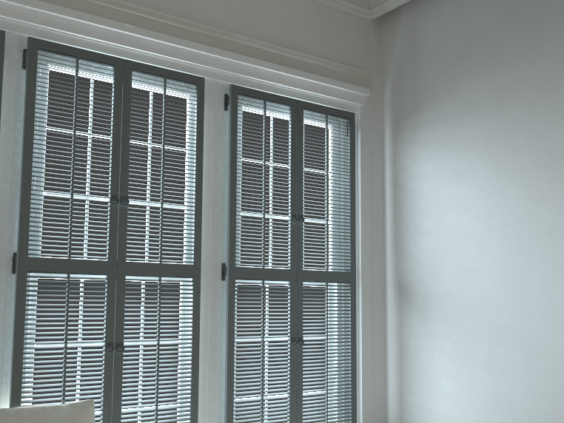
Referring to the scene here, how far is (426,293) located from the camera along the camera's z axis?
3684mm

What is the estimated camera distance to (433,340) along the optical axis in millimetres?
3611

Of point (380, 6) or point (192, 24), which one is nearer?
point (192, 24)

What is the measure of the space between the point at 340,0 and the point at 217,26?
888 millimetres

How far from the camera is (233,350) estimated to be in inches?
130

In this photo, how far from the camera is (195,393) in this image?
3.16 metres

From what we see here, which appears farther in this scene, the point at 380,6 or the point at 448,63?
the point at 380,6

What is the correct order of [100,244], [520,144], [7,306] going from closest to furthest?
[7,306] → [100,244] → [520,144]

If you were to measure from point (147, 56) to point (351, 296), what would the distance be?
5.66ft

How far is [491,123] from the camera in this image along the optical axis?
3.43 meters

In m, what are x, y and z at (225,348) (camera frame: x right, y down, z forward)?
(-0.29, 0.70, 3.35)

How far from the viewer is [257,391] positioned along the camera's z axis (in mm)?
3369

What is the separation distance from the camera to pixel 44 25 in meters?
2.97

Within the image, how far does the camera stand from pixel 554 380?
299 cm

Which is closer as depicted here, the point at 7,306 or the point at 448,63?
the point at 7,306

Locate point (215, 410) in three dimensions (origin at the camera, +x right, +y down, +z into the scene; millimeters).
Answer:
(-336, 1002, 3267)

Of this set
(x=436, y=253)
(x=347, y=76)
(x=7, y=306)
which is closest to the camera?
(x=7, y=306)

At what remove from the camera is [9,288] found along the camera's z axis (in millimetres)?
2794

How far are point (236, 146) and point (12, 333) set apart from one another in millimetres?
1419

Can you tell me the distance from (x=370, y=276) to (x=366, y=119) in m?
0.97

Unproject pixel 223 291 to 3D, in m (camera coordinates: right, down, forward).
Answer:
(-0.30, 0.41, 3.38)

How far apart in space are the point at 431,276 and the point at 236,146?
131cm

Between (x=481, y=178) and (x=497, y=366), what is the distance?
0.97 metres
